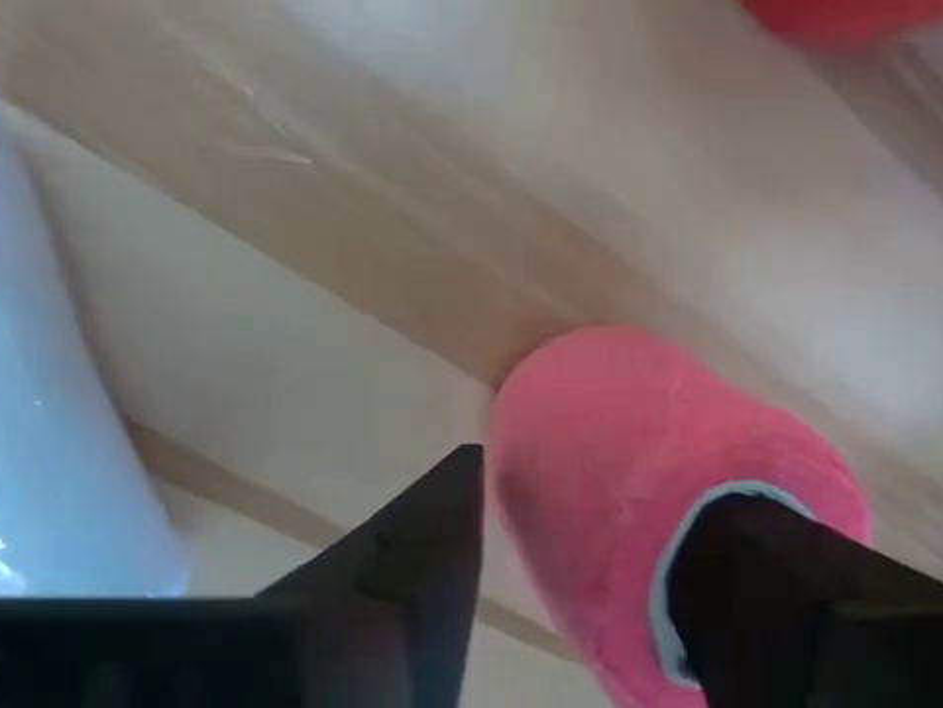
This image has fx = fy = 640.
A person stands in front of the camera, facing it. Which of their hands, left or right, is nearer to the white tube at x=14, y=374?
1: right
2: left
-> 1
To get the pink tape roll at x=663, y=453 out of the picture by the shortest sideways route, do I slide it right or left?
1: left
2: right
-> 2
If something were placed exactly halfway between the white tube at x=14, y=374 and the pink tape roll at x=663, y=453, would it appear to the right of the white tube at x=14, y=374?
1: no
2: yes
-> 2
